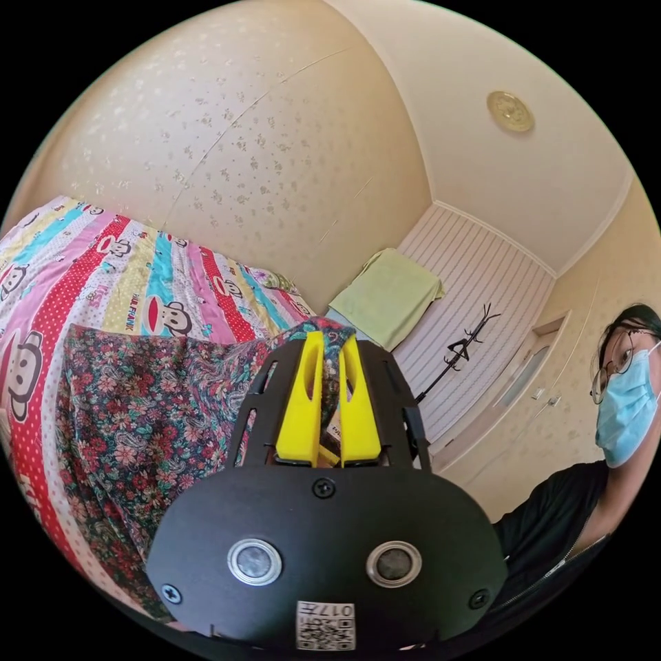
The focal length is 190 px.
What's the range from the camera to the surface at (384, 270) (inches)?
79.0
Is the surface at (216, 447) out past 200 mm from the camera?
yes
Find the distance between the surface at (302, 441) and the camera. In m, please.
0.065
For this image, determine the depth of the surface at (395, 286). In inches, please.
76.6
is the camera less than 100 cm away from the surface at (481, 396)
no
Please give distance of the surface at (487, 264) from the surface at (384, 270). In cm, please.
121.5
